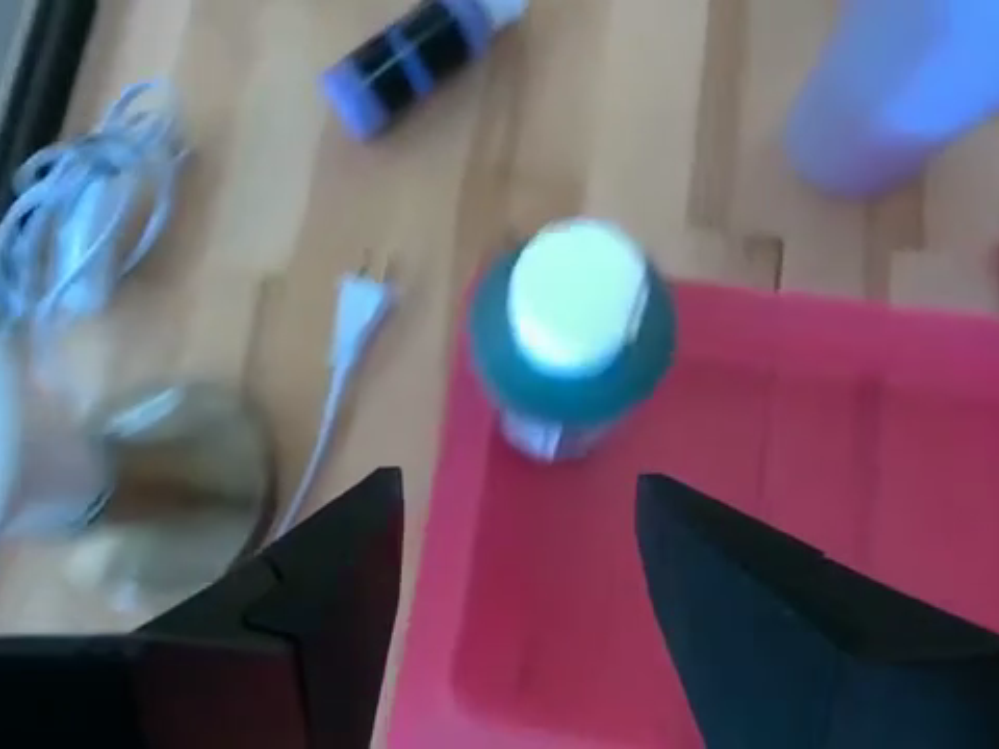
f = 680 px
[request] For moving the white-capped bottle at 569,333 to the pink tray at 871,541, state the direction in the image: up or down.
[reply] Down.
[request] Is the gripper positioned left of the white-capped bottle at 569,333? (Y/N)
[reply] Y.
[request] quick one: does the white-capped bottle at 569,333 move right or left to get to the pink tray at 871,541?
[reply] Right.
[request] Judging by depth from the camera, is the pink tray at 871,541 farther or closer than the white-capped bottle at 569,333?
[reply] Farther.
